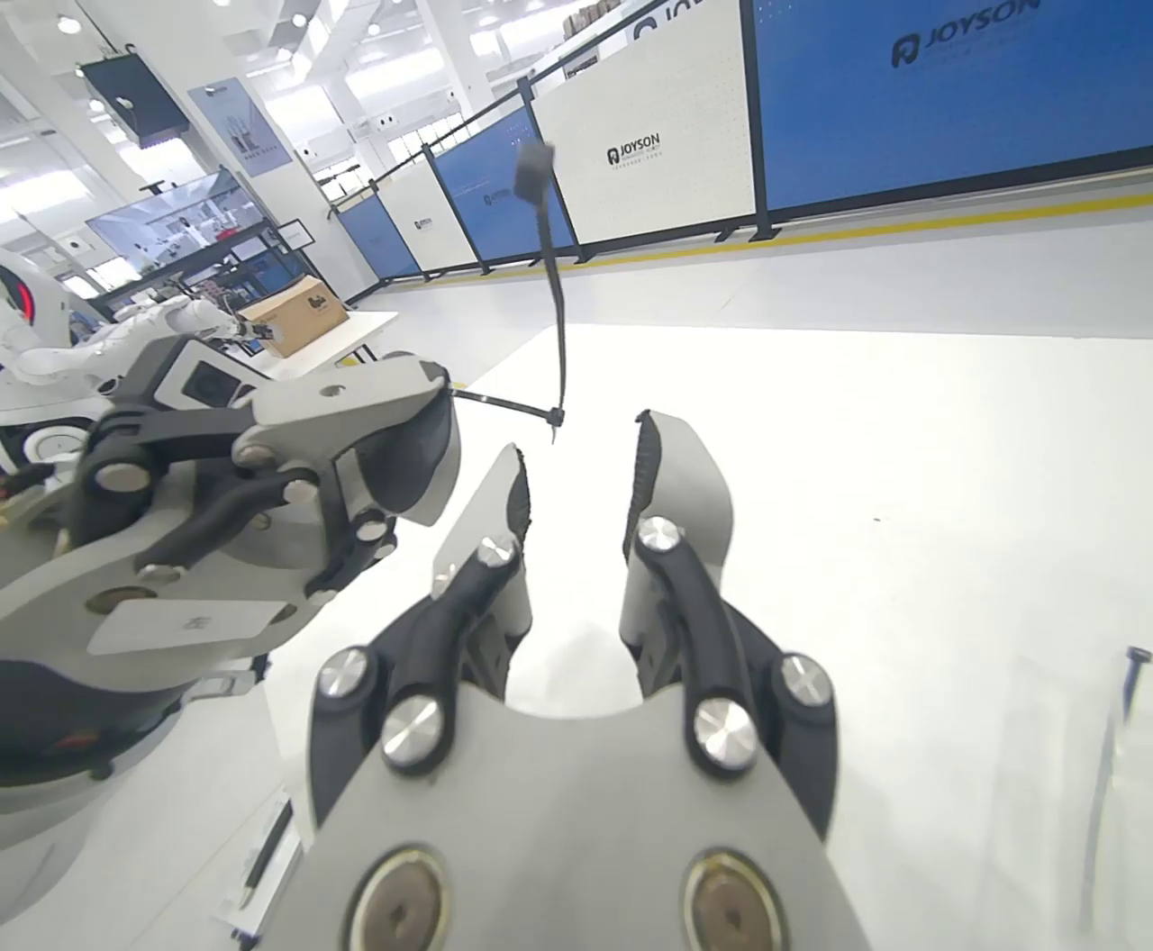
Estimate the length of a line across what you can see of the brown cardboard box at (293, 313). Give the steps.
True size: about 20.4 cm
Edges: (280, 292), (311, 341)
Apparent size = sqrt((311 - 280)^2 + (341 - 292)^2) = 58 px
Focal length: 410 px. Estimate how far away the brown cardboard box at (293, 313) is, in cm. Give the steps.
Distance = focal length * true size / apparent size = 410 * 20.4 / 58 = 144.2 cm
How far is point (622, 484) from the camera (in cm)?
37.1
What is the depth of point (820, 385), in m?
0.372
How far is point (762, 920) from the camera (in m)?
0.042
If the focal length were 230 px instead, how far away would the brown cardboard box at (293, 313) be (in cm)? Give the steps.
Distance = focal length * true size / apparent size = 230 * 20.4 / 58 = 80.9 cm
